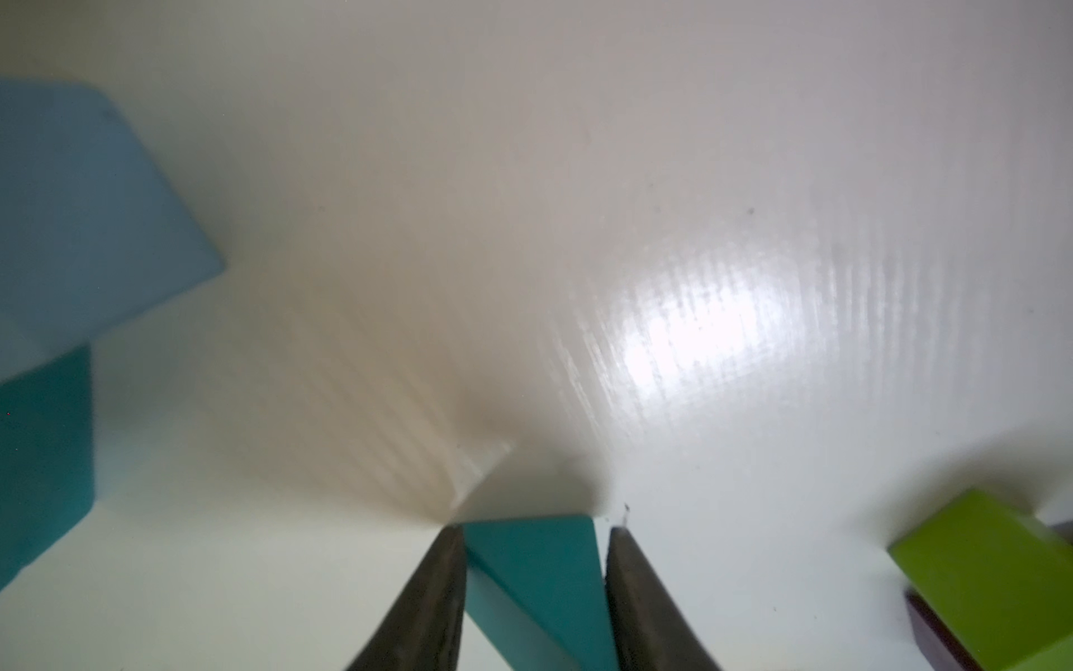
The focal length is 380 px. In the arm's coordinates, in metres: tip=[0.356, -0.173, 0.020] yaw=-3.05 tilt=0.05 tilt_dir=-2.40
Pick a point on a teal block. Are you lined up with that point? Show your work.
Teal block: at (556, 588)
Going straight down, the gripper lands at: (535, 537)
Gap right in the picture: about 0.004 m
Gap up in the picture: about 0.006 m (measured in the arm's xy plane; from this camera angle, the point appears below the landing spot)
Picture right, in the arm's axes = (cos(yaw), sin(yaw)) = (cos(-3.05), sin(-3.05)) = (-0.996, -0.091)
Picture up, in the arm's axes = (-sin(yaw), cos(yaw)) = (0.091, -0.996)
Move = gap right * picture right + gap up * picture up = 0.004 * (-0.996, -0.091) + 0.006 * (0.091, -0.996) = (-0.003, -0.006) m
Goal = tip + move = (0.356, -0.173) + (-0.003, -0.006) = (0.353, -0.179) m
Distance to move = sqrt((-0.003)^2 + (-0.006)^2) = 0.007 m
Lined up (within 0.02 m)? 0.007 < 0.02, so yes
